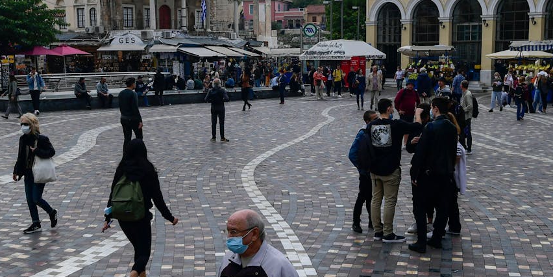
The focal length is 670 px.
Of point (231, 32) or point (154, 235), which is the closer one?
point (154, 235)

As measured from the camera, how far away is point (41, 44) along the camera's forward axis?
3755 centimetres

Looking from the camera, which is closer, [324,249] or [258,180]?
[324,249]

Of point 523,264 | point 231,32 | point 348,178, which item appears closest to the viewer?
point 523,264

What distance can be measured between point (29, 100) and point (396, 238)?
19.8 m

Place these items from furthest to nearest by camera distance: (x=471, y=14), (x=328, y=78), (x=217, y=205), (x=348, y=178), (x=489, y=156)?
(x=471, y=14) > (x=328, y=78) > (x=489, y=156) > (x=348, y=178) > (x=217, y=205)

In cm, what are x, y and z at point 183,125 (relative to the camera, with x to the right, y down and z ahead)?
(-287, -41, 2051)

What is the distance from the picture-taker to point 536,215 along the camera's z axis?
9572 mm

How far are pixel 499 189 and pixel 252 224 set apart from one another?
28.0ft

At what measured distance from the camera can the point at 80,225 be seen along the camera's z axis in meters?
9.15

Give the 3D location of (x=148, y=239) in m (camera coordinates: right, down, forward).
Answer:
(-1.24, 0.98, 6.49)

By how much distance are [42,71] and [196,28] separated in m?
15.7

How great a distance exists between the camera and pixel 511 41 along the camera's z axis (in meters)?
39.4

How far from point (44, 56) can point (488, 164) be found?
36926mm

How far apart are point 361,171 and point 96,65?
40.9 metres

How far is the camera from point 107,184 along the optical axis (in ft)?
38.4

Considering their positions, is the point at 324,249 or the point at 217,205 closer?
the point at 324,249

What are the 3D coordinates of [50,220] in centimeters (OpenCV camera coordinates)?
(-315, 114, 929)

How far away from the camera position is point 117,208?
625cm

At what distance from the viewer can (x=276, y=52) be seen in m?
48.7

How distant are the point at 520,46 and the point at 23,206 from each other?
31.4 metres

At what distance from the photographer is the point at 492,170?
13.0m

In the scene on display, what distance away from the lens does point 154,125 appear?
20444mm
